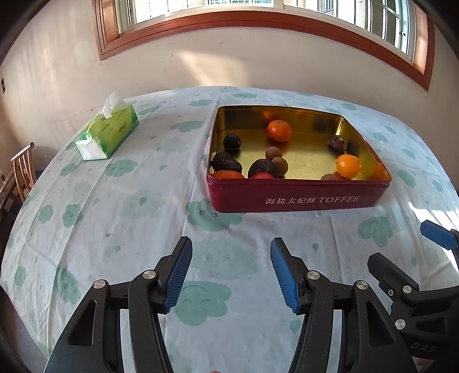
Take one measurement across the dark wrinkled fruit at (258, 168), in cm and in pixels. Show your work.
Real size ≈ 3.1 cm
Opposite edges: (249, 168), (275, 168)
Size in the image = 275 - 249 = 26 px
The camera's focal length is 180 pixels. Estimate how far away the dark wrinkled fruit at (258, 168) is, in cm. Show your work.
Distance from the camera = focal length * real size / size in the image = 180 * 3.1 / 26 = 21.5 cm
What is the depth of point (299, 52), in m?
0.43
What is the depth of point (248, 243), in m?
0.17
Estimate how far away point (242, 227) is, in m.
0.18
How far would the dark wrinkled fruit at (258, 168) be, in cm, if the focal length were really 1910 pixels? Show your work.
Distance from the camera = focal length * real size / size in the image = 1910 * 3.1 / 26 = 227.7 cm
